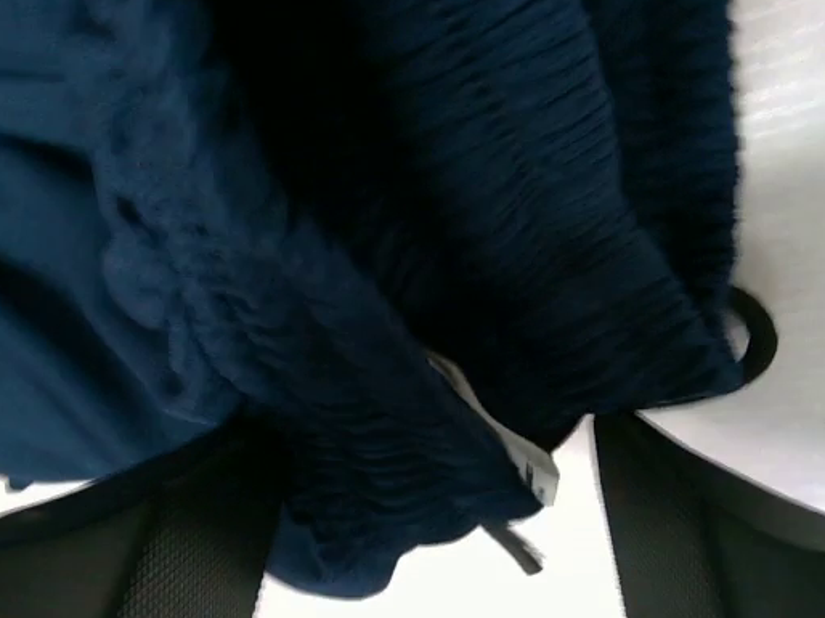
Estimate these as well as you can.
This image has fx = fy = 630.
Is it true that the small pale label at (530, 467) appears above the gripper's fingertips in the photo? no
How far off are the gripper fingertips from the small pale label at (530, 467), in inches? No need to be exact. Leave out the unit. 1
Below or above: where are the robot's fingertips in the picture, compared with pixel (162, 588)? above
